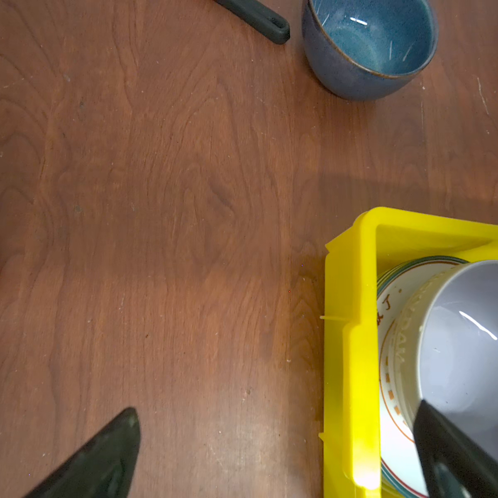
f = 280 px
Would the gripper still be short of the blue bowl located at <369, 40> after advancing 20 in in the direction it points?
No

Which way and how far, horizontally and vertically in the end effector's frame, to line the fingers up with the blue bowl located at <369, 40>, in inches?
Right 4.5 in / up 6.2 in

